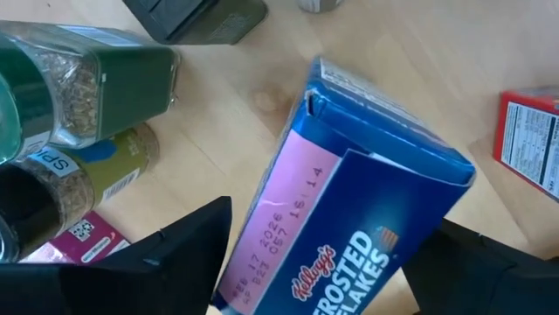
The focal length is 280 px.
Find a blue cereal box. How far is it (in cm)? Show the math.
Position in the image: (365, 180)
Edges: (262, 181), (417, 248)
Size in pixels = sqrt((417 - 262)^2 + (248 - 181)^2) = 169 px
Real size ≈ 3.8 cm
Distance from the camera = focal length * real size / size in pixels = 280 * 3.8 / 169 = 6.3 cm
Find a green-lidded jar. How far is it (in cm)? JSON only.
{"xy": [100, 73], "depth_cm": 11.2}
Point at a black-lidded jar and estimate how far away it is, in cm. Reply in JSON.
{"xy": [30, 213], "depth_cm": 11.5}
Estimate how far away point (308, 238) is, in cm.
6.5
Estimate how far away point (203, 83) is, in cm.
18.4
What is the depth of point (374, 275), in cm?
6.8
